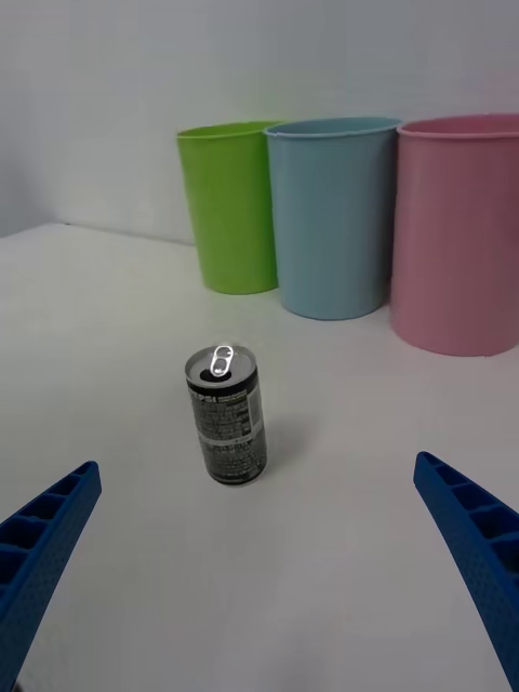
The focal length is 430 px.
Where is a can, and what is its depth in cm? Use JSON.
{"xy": [225, 416], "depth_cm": 30.1}
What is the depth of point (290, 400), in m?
0.42
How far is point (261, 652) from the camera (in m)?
0.24
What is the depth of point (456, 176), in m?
0.37
